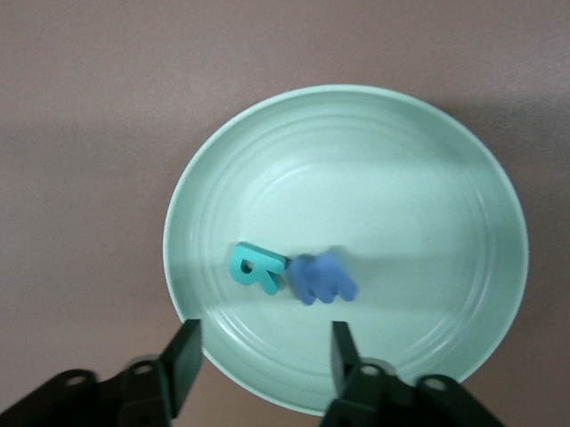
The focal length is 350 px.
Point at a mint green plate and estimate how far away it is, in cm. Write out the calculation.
Position in the image: (361, 169)
Endpoints: (169, 284), (517, 202)
Size in pixels = √((517 − 169)² + (284 − 202)²) = 358 px
Physical size ≈ 19.6 cm
Distance from the camera = focal length × physical size / size in pixels = 350 × 19.6 / 358 = 19.2 cm
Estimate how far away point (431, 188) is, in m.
0.192
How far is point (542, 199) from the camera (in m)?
0.193
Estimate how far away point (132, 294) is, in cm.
24.7
